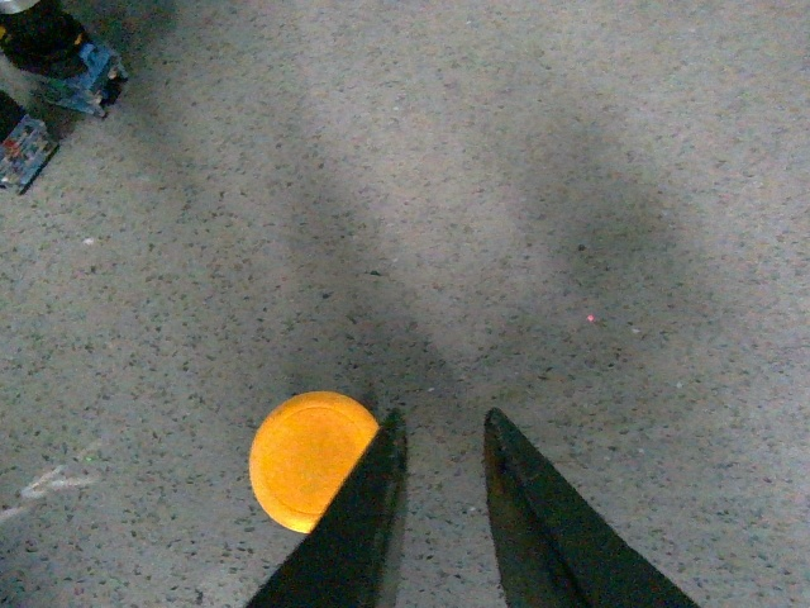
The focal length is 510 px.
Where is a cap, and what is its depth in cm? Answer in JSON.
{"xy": [300, 459], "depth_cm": 14.7}
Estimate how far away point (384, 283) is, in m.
0.237
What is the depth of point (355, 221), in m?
0.249
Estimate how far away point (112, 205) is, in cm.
25.7
